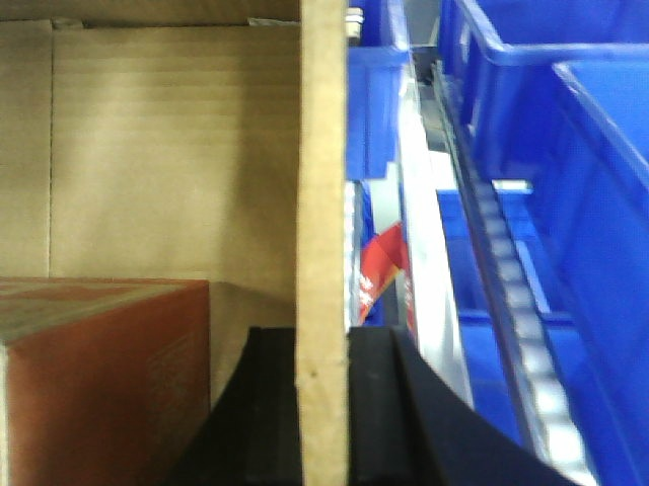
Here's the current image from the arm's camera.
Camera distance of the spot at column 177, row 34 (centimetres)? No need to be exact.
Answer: Approximately 26 centimetres.
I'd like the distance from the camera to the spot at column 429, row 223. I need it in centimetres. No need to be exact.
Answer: Approximately 61 centimetres.
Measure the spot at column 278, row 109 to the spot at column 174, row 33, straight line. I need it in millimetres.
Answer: That's roughly 68 millimetres.
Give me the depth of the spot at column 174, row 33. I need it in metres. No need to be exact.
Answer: Its depth is about 0.26 metres.
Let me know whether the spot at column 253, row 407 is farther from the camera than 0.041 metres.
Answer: Yes
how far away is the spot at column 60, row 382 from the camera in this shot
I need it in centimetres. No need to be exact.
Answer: Depth: 14 centimetres.
